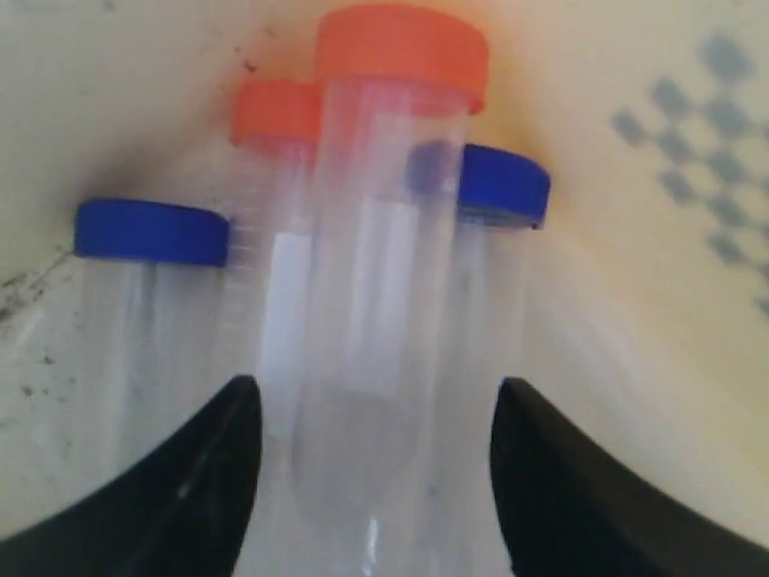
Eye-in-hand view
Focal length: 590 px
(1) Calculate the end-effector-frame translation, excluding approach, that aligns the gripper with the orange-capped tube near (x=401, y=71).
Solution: right: 0.4 centimetres, up: 6.7 centimetres
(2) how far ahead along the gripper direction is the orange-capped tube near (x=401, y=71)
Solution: ~1.5 centimetres
